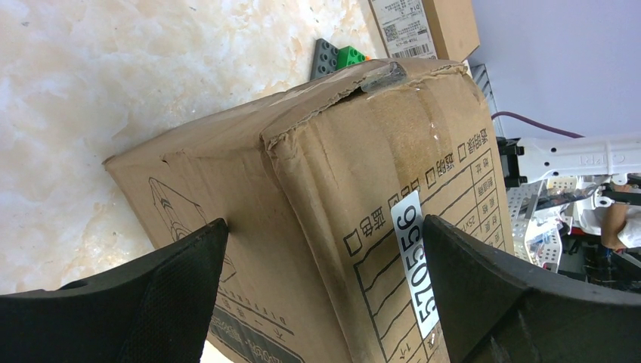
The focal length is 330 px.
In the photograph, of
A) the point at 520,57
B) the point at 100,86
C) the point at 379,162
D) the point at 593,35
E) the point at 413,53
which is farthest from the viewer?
the point at 520,57

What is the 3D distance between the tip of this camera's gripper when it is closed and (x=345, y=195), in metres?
0.04

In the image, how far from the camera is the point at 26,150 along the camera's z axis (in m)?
0.23

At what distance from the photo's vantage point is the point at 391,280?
133 millimetres

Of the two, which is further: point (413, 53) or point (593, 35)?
point (593, 35)

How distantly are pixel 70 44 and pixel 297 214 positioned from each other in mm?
261

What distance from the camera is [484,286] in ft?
0.30

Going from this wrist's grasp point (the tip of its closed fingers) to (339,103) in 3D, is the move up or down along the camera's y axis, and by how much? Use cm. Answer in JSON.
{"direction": "up", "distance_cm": 4.7}

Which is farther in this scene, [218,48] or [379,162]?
[218,48]

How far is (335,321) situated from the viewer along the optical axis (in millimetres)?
121

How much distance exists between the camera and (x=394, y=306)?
0.14 meters

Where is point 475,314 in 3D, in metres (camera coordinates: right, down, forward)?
(0.045, 0.040, 0.097)

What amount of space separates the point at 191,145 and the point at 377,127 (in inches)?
3.30

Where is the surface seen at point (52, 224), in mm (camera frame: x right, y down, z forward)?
(-205, 33, 242)

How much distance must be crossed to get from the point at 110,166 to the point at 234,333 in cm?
16.1

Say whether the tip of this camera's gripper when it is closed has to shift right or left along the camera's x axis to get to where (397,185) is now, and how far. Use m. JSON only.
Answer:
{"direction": "right", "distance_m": 0.029}

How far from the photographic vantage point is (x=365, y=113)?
0.12 meters

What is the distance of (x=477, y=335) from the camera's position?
9.6 cm

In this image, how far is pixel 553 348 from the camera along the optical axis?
0.07 meters

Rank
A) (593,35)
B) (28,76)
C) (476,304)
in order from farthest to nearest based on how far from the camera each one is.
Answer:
(593,35)
(28,76)
(476,304)

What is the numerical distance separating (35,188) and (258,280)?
0.671 feet

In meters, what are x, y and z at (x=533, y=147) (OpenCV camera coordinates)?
(0.314, -0.052, 0.491)

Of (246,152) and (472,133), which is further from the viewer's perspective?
(472,133)

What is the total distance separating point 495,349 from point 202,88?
316 millimetres

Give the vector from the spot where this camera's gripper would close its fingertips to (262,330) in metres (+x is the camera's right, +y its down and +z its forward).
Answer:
(-0.033, 0.059, 0.022)

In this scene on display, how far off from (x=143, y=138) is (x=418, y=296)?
25.9cm

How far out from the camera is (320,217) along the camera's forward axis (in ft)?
0.35
